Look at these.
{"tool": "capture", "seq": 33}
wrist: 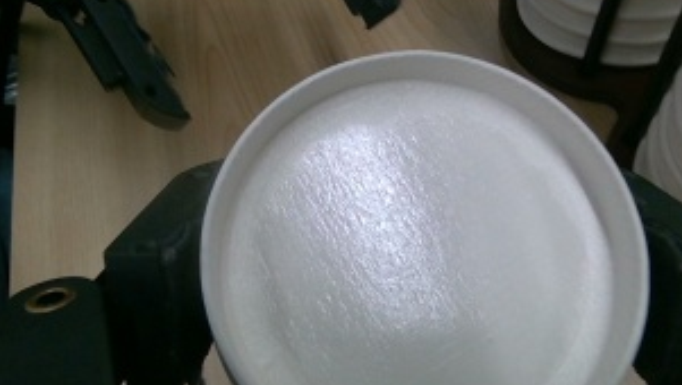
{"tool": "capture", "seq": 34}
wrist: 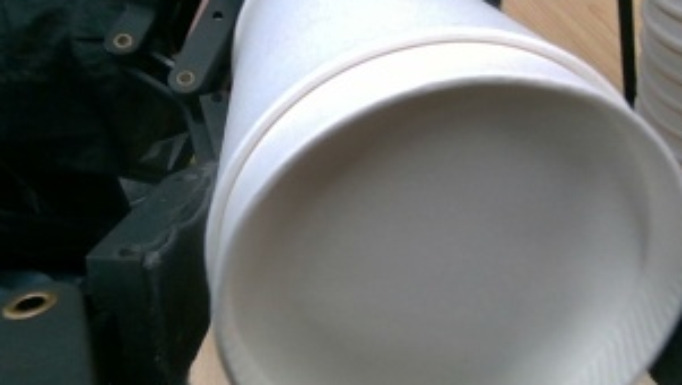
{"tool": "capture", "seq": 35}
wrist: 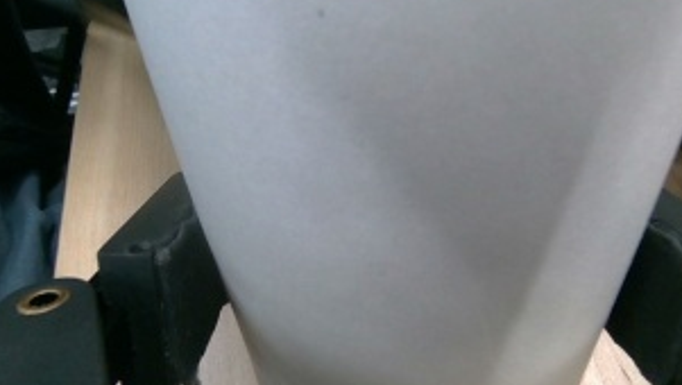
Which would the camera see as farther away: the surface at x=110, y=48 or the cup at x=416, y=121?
The surface at x=110, y=48 is further away.
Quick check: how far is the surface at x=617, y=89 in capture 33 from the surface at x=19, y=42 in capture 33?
Straight line: 35.7 cm.
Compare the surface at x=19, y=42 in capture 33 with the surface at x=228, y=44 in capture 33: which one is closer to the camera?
That would be the surface at x=228, y=44 in capture 33.
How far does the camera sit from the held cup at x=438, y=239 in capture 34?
It's 6.8 cm away.
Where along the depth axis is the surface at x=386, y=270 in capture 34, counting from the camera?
Depth: 7.0 cm.
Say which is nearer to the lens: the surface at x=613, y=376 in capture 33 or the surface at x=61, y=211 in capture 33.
The surface at x=613, y=376 in capture 33 is closest.
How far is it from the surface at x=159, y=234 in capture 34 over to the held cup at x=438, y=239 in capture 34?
Roughly 4.0 cm in a straight line.
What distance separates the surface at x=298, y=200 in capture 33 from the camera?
Approximately 7.9 cm.
